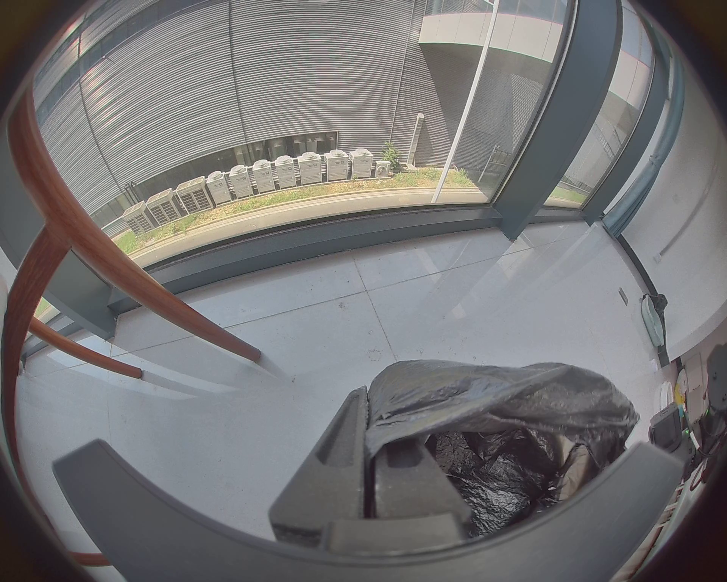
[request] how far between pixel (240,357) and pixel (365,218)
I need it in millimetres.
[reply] 486 millimetres.
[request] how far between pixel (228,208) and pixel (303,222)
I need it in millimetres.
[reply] 205 millimetres.
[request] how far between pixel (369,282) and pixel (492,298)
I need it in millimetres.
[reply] 366 millimetres.
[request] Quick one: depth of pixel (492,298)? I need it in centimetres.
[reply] 51.5 centimetres.
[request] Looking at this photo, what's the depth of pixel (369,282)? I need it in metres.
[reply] 0.501 metres.
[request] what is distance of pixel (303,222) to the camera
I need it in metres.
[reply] 0.521 metres.
